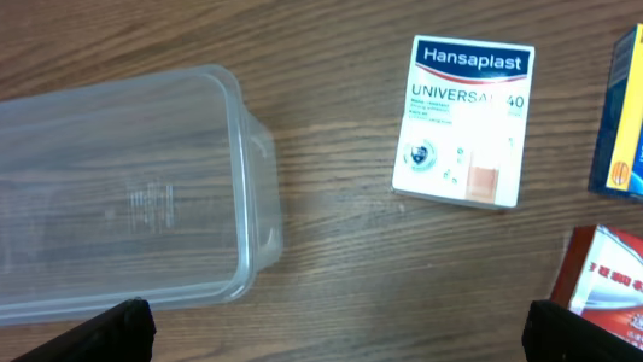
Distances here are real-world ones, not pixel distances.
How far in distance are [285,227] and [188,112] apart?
4.41 inches

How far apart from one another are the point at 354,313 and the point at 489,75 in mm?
192

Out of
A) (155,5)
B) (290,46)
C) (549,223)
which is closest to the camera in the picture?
(549,223)

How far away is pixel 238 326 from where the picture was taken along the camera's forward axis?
0.997ft

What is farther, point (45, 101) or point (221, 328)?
point (221, 328)

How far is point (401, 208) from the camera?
11.43 inches

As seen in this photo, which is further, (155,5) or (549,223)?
(155,5)

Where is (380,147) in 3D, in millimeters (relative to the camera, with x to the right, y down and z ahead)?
(46, -25, 299)

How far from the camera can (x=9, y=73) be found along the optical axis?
0.375 metres

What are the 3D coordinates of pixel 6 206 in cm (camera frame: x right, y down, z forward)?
(-28.3, 2.3, 35.7)

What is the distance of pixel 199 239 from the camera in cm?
31.8

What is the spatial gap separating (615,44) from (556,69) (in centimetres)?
4.4

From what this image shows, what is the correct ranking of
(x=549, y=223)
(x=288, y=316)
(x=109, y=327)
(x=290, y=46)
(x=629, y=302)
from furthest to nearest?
1. (x=290, y=46)
2. (x=288, y=316)
3. (x=549, y=223)
4. (x=629, y=302)
5. (x=109, y=327)

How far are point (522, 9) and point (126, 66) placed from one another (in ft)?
1.093

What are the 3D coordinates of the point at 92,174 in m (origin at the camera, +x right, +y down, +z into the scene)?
(-0.199, -0.006, 0.344)

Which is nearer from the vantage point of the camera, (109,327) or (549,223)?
(109,327)

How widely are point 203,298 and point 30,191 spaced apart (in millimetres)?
266

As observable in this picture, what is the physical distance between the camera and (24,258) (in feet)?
1.140

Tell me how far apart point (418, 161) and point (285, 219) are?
113 millimetres

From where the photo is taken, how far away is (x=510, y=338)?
0.266m

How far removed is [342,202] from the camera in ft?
0.983

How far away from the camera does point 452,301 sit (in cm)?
27.6

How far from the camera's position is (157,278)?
0.322 m
